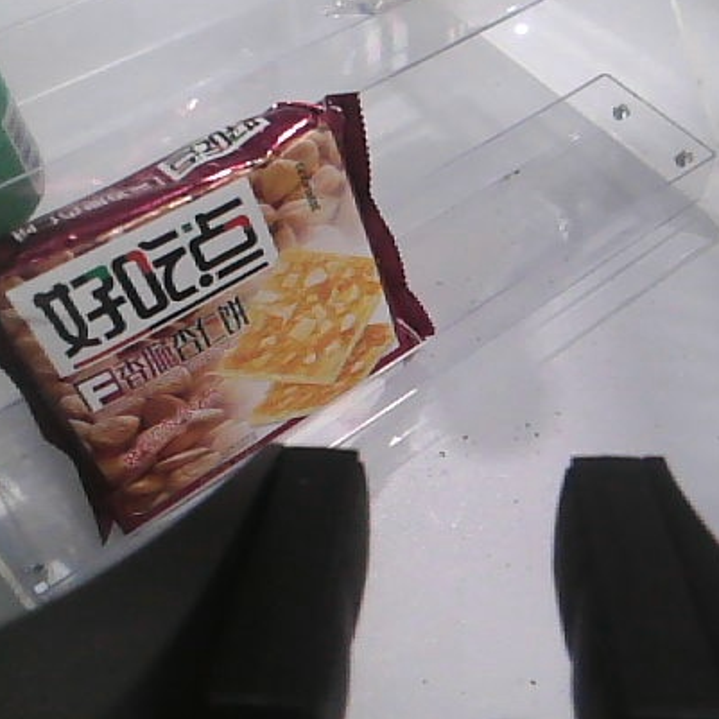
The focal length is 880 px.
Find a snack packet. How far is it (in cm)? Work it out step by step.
Location: (178, 312)
Opposite edges: (29, 402), (380, 219)
Apparent size = √((380 − 29)² + (402 − 219)²) = 396 px
Real size ≈ 13.5 cm
Distance = focal length × real size / apparent size = 880 × 13.5 / 396 = 30.0 cm
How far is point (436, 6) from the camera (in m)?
0.362
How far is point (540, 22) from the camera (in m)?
0.541
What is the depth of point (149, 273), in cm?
27.8
